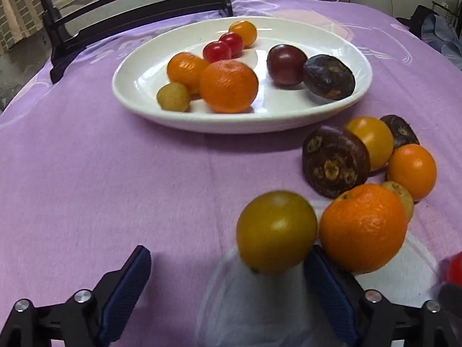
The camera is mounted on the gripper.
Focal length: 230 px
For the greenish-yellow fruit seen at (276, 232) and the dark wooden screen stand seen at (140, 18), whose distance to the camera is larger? The dark wooden screen stand
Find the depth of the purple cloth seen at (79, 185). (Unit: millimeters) 160 millimeters
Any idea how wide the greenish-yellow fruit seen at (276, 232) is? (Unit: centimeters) 3.7 centimeters
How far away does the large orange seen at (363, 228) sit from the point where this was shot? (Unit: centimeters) 8.3 centimeters
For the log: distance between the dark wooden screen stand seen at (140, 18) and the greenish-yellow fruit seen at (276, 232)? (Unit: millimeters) 450 millimeters
